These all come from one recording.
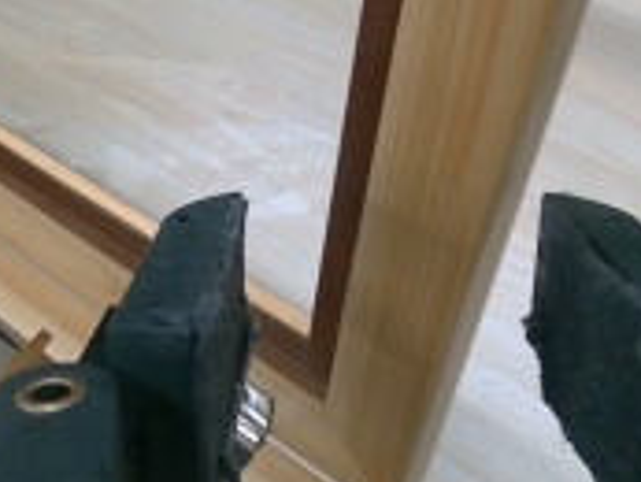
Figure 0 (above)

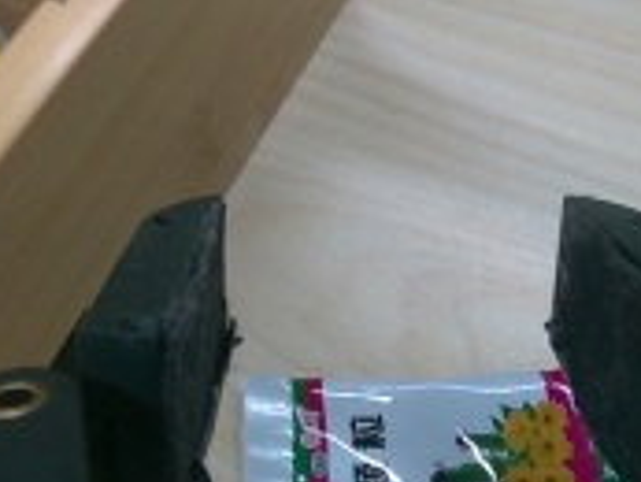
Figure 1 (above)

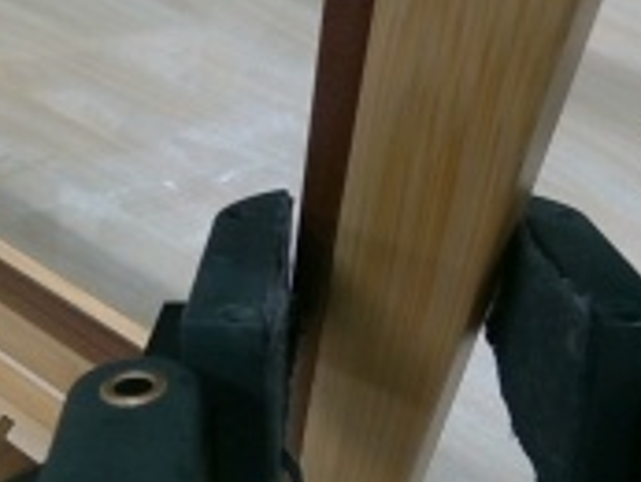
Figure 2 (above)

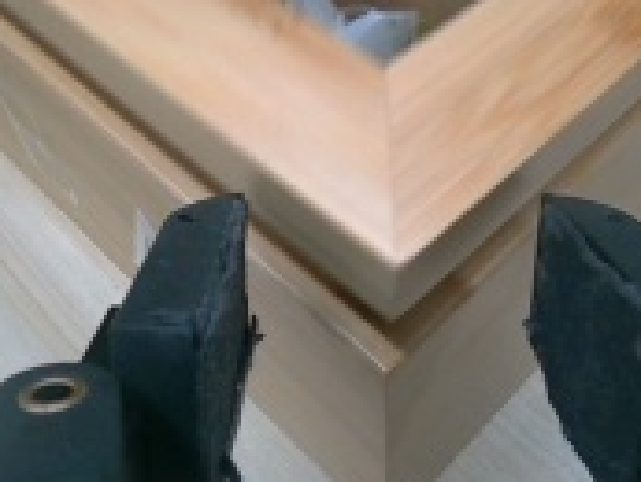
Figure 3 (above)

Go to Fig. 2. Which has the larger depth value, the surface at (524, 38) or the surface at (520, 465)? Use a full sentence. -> Between the surface at (524, 38) and the surface at (520, 465), the greater distance from the camera belongs to the surface at (520, 465).
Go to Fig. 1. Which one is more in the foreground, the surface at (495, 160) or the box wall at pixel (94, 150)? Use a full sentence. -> Out of the surface at (495, 160) and the box wall at pixel (94, 150), closest to the camera is the box wall at pixel (94, 150).
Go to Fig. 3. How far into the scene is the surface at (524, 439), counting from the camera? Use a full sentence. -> The z-distance from the camera to the surface at (524, 439) is 17.8 cm.
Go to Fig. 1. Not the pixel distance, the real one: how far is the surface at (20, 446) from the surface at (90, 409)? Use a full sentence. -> Between the surface at (20, 446) and the surface at (90, 409), the distance is 1.0 cm.
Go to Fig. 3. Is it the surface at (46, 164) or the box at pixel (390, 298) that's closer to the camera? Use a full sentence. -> From the camera's viewpoint, the closer of the surface at (46, 164) and the box at pixel (390, 298) is the box at pixel (390, 298).
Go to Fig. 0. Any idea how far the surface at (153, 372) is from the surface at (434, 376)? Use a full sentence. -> The actual distance between the surface at (153, 372) and the surface at (434, 376) is close to 6.0 cm.
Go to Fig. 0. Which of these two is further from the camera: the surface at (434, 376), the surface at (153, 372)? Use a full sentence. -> Seen from the camera, of the surface at (434, 376) and the surface at (153, 372) the further one is the surface at (434, 376).
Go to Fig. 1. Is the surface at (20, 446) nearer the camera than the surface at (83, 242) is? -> yes
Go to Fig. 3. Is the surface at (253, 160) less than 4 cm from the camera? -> no
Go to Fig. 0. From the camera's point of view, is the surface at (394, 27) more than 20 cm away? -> no
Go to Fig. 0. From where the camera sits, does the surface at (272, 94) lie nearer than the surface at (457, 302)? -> no
